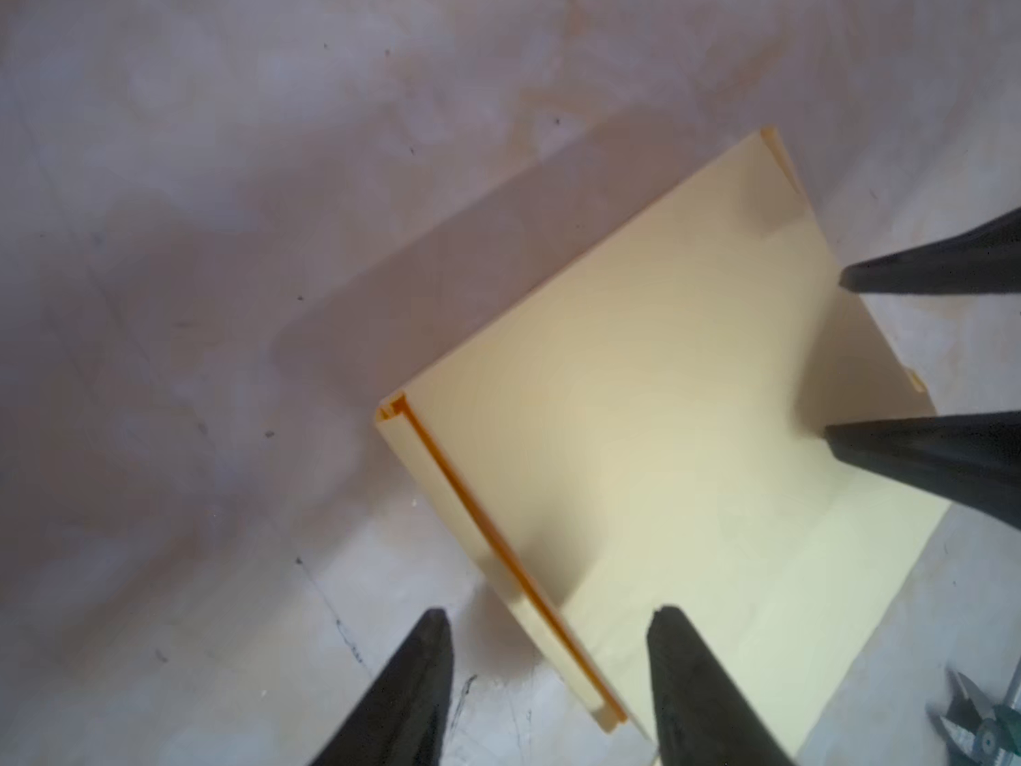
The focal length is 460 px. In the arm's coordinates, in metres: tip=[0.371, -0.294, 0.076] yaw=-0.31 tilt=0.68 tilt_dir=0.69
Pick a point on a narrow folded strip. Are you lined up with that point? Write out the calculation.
Narrow folded strip: pixel (462, 517)
Where the gripper would land if it went straight down: (520, 603)
Offset right in the picture ≈ -0.014 m
Offset up in the picture ≈ 0.020 m
Picture right, in the arm's axes = (cos(yaw), sin(yaw)) = (cos(-0.31), sin(-0.31)) = (0.952, -0.305)
Picture up, in the arm's axes = (-sin(yaw), cos(yaw)) = (0.305, 0.952)
Move = offset right * picture right + offset up * picture up = -0.014 * (0.952, -0.305) + 0.020 * (0.305, 0.952) = (-0.007, 0.023) m
Goal = tip + move = (0.371, -0.294) + (-0.007, 0.023) = (0.364, -0.271) m
Distance to move = sqrt((-0.007)^2 + 0.023^2) = 0.024 m
Lined up (within 0.02 m)? 0.024 >= 0.02, so no
